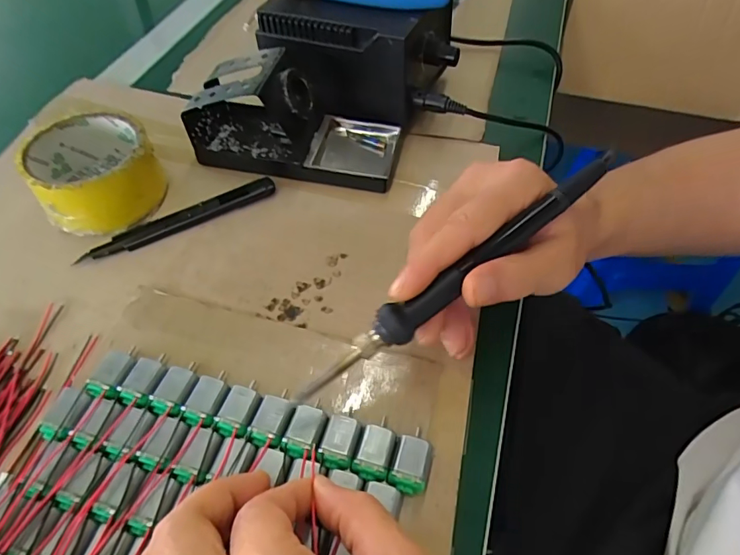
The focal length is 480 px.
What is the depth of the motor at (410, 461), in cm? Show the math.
Opposite edges: (420, 437), (403, 493)
Actual size parallel to the image plane ≈ 3.1 cm
Apparent size = sqrt((420 - 403)^2 + (493 - 437)^2) = 59 px
Depth = focal length * actual size / apparent size = 480 * 3.1 / 59 = 25.2 cm
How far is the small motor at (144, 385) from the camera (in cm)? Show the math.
Opposite edges: (151, 358), (126, 405)
Actual size parallel to the image plane ≈ 3.0 cm
Apparent size = sqrt((151 - 126)^2 + (405 - 358)^2) = 53 px
Depth = focal length * actual size / apparent size = 480 * 3.0 / 53 = 27.2 cm
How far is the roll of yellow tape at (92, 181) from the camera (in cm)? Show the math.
Opposite edges: (38, 202), (152, 146)
Actual size parallel to the image plane ≈ 9.4 cm
Apparent size = sqrt((152 - 38)^2 + (202 - 146)^2) = 127 px
Depth = focal length * actual size / apparent size = 480 * 9.4 / 127 = 35.5 cm
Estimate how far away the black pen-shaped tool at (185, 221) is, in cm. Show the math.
Opposite edges: (72, 263), (275, 183)
Actual size parallel to the image plane ≈ 16.1 cm
Apparent size = sqrt((275 - 72)^2 + (263 - 183)^2) = 218 px
Depth = focal length * actual size / apparent size = 480 * 16.1 / 218 = 35.4 cm
